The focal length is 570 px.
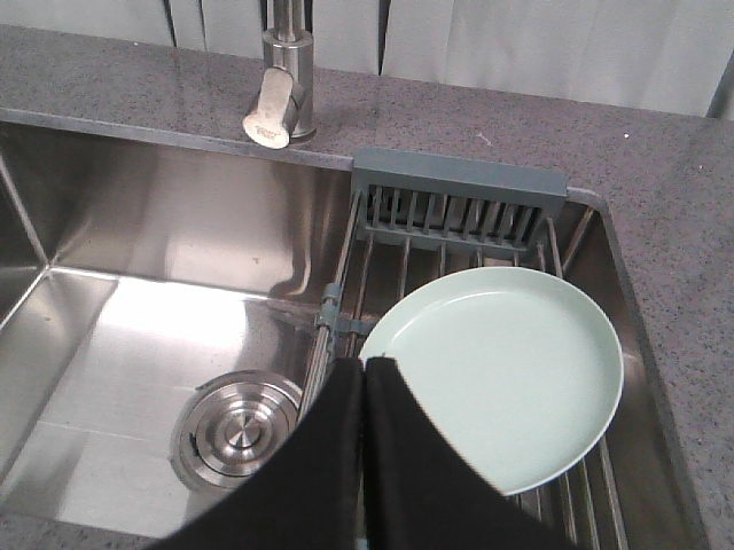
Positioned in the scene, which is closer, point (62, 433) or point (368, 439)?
point (368, 439)

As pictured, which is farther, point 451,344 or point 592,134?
point 592,134

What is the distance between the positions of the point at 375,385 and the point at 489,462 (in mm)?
291

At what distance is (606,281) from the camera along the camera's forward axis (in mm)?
465

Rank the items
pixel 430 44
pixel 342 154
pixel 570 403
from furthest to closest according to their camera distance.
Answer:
pixel 430 44
pixel 342 154
pixel 570 403

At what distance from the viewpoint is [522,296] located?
1.439 ft

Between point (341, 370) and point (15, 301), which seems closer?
point (341, 370)

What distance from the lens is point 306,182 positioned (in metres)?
0.552

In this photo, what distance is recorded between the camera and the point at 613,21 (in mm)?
586

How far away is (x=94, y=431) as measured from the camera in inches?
21.43

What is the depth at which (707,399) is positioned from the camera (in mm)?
361

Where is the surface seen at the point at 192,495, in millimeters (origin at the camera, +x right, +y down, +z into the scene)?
(-156, 212, 509)

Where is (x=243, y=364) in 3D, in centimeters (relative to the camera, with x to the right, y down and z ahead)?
(-13.2, 11.5, 60.6)

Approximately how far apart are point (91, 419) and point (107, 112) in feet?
0.979

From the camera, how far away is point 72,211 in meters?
0.614

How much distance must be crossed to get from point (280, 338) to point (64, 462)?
9.07 inches

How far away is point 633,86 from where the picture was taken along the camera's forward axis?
2.065 feet

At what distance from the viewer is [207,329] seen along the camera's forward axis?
0.634 meters

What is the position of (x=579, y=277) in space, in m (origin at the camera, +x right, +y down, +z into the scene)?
(0.194, 0.019, 0.522)

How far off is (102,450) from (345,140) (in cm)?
37.1

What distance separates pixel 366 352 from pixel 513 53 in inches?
15.11

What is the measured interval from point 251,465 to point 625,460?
327 millimetres

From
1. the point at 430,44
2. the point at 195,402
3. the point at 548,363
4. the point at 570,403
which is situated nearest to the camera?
the point at 570,403
